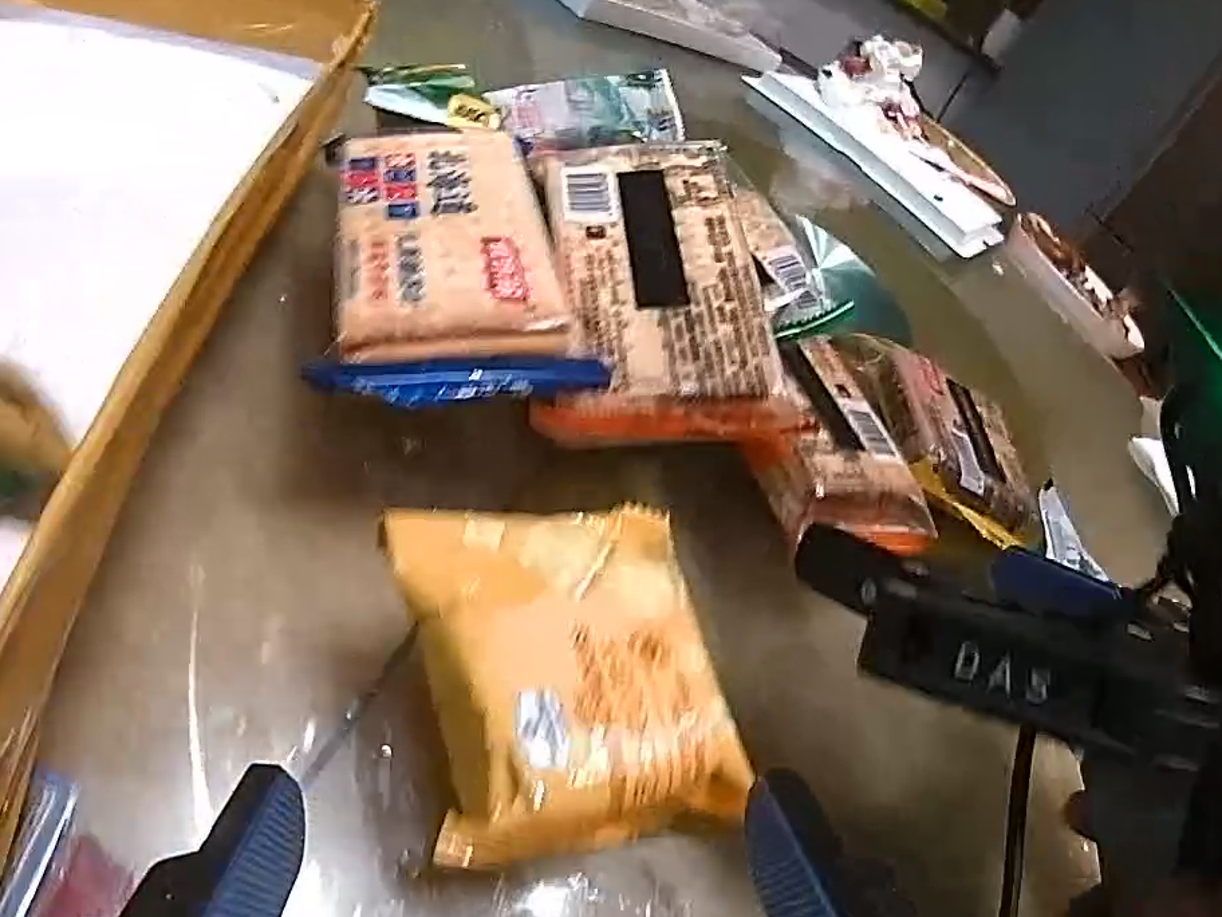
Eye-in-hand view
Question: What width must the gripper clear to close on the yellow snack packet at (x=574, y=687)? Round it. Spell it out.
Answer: five centimetres

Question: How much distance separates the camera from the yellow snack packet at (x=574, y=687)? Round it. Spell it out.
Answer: fourteen centimetres

